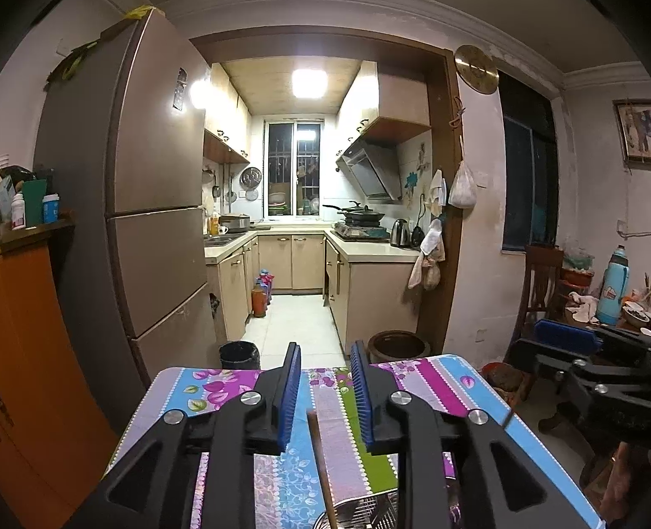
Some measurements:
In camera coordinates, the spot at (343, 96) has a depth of 2.42 m.
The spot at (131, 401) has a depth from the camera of 0.62 m.
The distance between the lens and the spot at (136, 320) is 0.58 m.
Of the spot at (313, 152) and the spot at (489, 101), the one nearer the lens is the spot at (489, 101).
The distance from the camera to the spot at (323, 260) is 3.04 m.
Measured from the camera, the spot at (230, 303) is 1.73 m away.
